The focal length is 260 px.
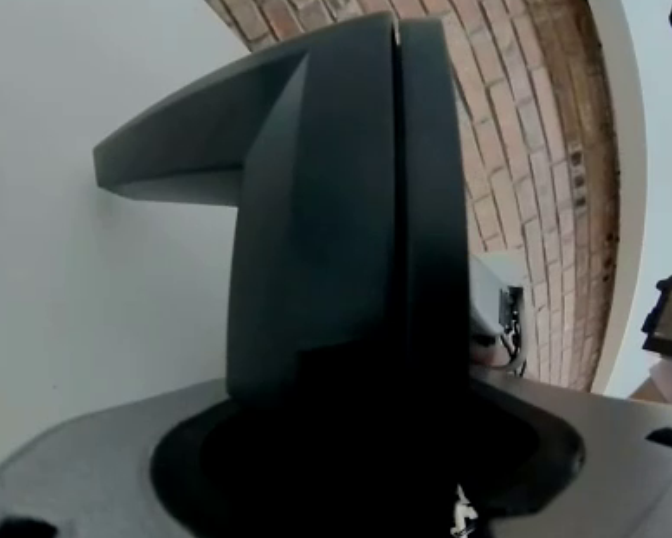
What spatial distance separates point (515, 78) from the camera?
0.397 metres

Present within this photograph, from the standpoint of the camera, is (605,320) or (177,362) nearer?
(177,362)

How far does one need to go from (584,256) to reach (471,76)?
0.672 meters

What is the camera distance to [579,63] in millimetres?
338

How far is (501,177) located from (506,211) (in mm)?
97

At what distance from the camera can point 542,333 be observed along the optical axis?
2.661ft

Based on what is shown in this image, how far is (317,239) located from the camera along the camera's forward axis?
0.070m

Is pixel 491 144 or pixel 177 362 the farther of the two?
pixel 491 144

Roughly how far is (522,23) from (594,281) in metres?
0.856

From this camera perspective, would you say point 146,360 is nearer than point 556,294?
Yes

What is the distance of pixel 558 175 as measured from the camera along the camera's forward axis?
50.0 centimetres

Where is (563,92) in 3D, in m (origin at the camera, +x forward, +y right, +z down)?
(0.388, 0.527, -0.404)

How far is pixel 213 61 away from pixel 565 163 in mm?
763

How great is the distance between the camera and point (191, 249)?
196 millimetres

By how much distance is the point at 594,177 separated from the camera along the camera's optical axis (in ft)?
1.586

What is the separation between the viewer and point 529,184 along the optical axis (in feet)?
1.724

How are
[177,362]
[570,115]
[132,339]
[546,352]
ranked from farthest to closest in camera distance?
[546,352]
[570,115]
[177,362]
[132,339]

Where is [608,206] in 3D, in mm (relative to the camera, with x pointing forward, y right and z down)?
(520, 807, -163)

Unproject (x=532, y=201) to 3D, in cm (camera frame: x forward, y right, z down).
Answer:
(54.8, 50.7, -16.6)

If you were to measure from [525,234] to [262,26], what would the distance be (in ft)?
2.693

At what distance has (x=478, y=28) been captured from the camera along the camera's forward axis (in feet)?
1.158

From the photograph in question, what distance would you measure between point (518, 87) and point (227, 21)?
2.152 ft

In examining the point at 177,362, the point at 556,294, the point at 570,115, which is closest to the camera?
the point at 177,362
